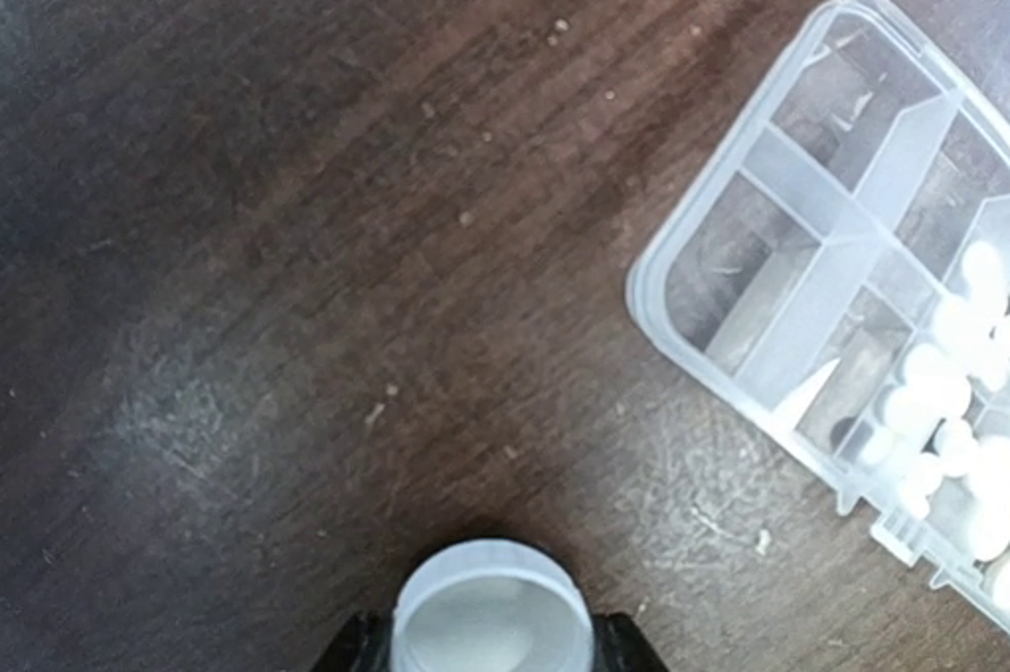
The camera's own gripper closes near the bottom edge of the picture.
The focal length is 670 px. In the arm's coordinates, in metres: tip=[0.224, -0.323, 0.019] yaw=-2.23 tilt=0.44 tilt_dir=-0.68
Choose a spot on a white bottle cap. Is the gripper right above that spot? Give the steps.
White bottle cap: pixel (491, 627)
Going straight down, the gripper lands at: (491, 645)
Error right in the picture ≈ 0.000 m
Error up in the picture ≈ 0.005 m
Picture right, in the arm's axes = (cos(yaw), sin(yaw)) = (cos(-2.23), sin(-2.23)) = (-0.612, -0.790)
Picture up, in the arm's axes = (-sin(yaw), cos(yaw)) = (0.790, -0.612)
Move = error right · picture right + error up · picture up = 0.000 · (-0.612, -0.790) + 0.005 · (0.790, -0.612) = (0.004, -0.003) m
New position = tip + move = (0.224, -0.323) + (0.004, -0.003) = (0.228, -0.326) m
Length of the move = √(0.004² + (-0.003)²) = 0.005 m
Lined up (within 0.02 m)? 0.005 < 0.02, so yes
